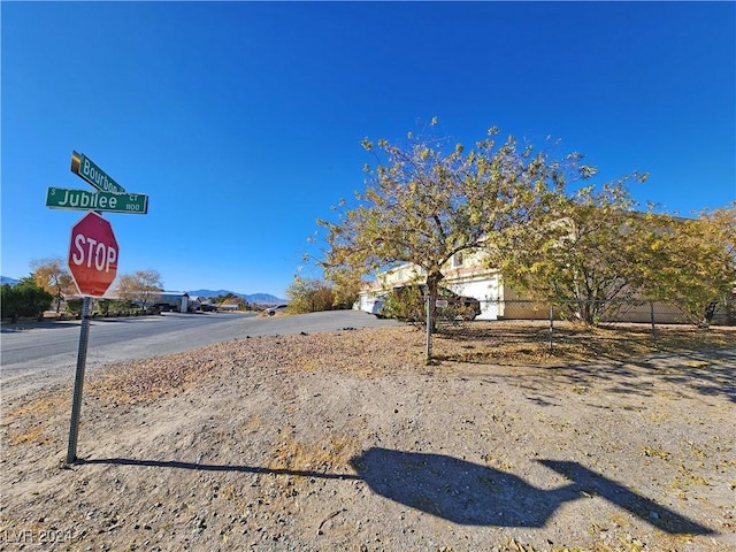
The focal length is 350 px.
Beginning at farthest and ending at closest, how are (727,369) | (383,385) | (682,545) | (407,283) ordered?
(407,283) → (727,369) → (383,385) → (682,545)

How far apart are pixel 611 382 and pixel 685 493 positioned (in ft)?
9.88

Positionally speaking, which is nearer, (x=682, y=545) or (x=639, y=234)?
(x=682, y=545)

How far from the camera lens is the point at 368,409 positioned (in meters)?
4.38

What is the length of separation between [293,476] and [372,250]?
5.55m

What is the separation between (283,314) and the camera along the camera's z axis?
114 ft

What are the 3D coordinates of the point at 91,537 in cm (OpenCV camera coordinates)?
(-187, 177, 237)

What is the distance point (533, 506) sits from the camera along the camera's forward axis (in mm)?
2744

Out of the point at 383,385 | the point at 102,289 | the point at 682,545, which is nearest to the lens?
the point at 682,545

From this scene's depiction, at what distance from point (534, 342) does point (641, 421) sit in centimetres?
442

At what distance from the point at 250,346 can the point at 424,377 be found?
16.0ft

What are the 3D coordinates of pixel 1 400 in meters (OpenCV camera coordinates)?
(-5.24, 1.78, 5.00)

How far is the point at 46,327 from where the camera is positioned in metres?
19.3

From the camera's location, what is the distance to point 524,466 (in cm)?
327

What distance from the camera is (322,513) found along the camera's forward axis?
264 centimetres

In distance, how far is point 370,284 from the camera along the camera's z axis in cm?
1124

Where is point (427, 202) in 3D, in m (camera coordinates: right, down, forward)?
(1.31, -1.62, 7.75)

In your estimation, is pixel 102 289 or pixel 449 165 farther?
pixel 449 165

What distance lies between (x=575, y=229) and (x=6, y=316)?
99.0 feet

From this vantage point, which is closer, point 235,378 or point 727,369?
point 235,378

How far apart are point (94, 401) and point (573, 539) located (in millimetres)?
5661

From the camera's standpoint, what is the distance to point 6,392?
5.42 metres

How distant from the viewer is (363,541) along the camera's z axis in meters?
2.38
